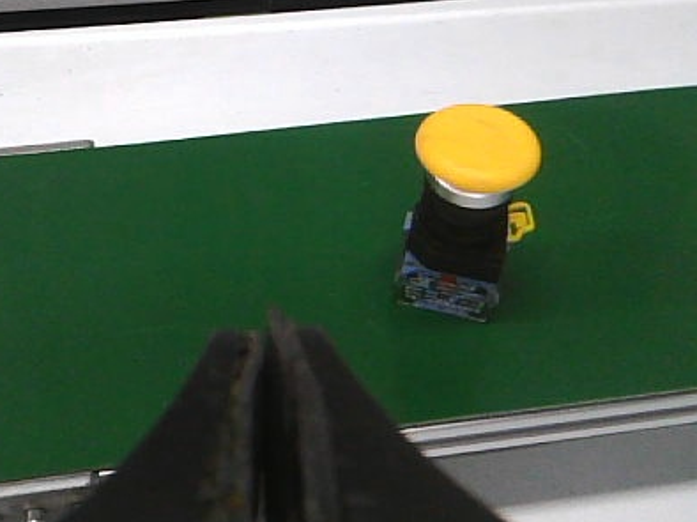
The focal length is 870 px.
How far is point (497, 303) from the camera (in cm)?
31.7
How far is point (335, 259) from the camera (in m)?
0.34
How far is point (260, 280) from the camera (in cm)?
32.8
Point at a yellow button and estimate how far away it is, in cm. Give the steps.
Pixel: (476, 145)
Endpoints: (416, 148), (540, 148)
Size in pixels = 540 - 416 = 124 px
Physical size: about 3.9 cm
Depth = focal length * physical size / size in pixels = 870 * 3.9 / 124 = 27.4 cm
